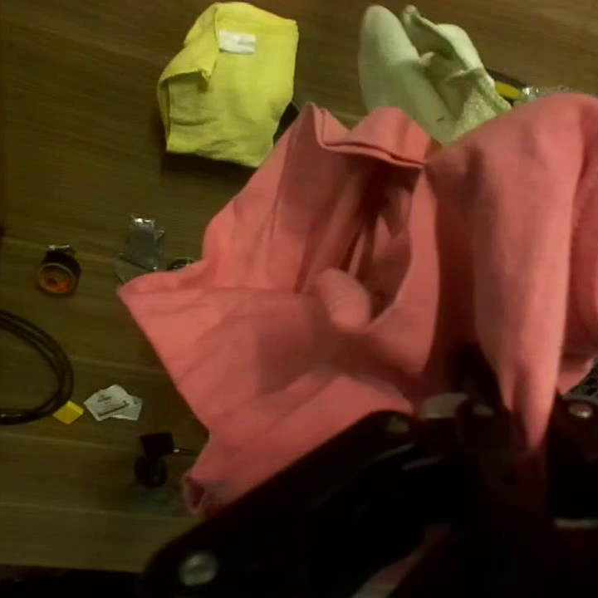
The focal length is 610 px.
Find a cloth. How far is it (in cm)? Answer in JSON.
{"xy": [223, 92], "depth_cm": 62.7}
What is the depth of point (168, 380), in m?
0.91
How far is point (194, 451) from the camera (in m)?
1.00
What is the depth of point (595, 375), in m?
0.87
